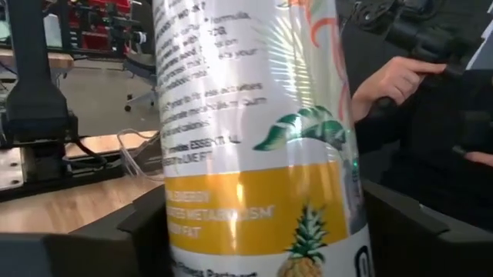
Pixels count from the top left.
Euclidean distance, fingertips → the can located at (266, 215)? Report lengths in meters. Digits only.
0.049
